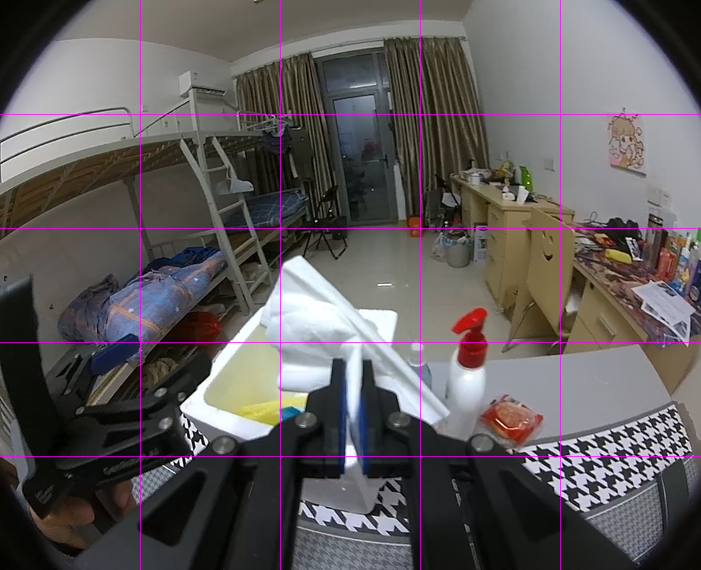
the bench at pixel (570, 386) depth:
0.31 meters
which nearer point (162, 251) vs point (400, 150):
point (162, 251)
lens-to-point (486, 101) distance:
2.33 meters
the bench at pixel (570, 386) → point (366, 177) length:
3.74 meters
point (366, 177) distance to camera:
3.55 meters
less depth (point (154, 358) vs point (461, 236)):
point (154, 358)
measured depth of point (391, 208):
3.71 meters
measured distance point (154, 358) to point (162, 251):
1.15 meters
